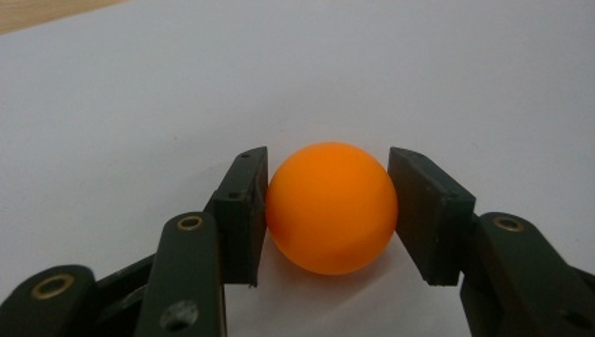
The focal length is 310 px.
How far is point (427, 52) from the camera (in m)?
0.175
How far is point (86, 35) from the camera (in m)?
0.172
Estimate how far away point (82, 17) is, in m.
0.181
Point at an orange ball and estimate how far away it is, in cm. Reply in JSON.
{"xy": [331, 208], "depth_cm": 8.0}
